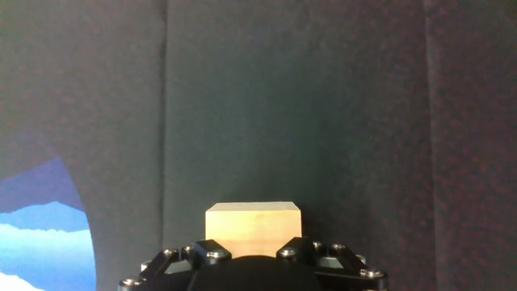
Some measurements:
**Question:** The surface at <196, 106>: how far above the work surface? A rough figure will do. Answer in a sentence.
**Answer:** Its height is 0 cm.

